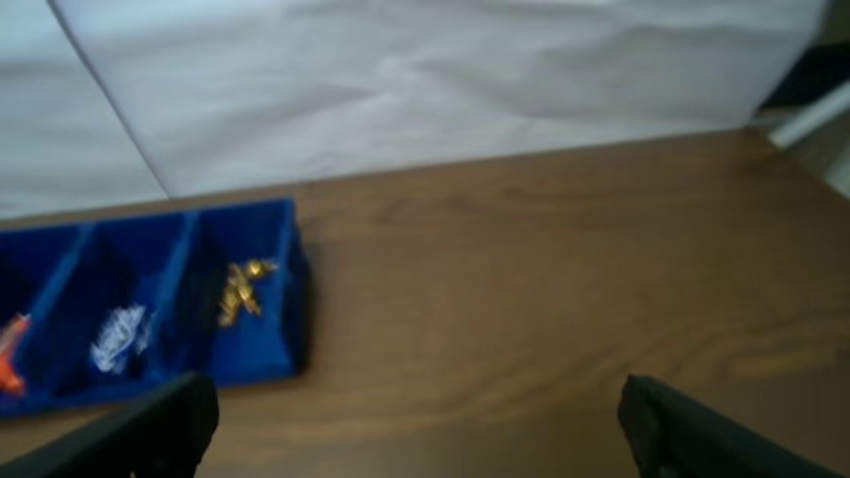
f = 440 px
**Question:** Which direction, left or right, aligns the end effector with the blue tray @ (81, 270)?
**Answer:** left

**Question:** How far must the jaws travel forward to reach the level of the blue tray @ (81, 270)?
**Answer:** 0.251 m

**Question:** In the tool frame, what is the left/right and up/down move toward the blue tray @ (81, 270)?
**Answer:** left by 0.311 m and down by 0.131 m

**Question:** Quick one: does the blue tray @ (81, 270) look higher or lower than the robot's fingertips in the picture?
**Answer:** higher

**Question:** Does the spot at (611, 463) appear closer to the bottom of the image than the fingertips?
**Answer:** yes

